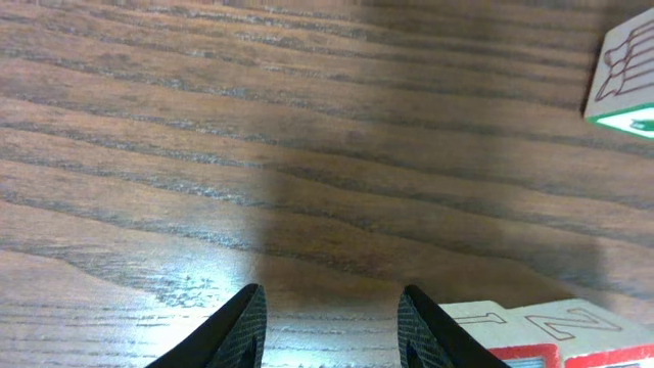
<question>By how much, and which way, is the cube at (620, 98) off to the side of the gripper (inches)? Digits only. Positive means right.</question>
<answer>3.5</answer>
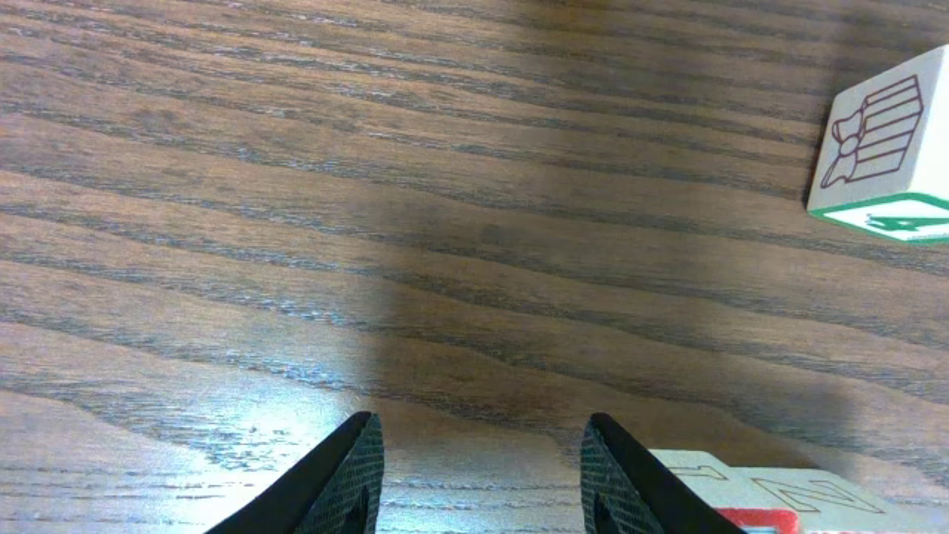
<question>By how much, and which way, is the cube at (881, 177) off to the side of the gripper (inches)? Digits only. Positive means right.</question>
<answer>3.3</answer>
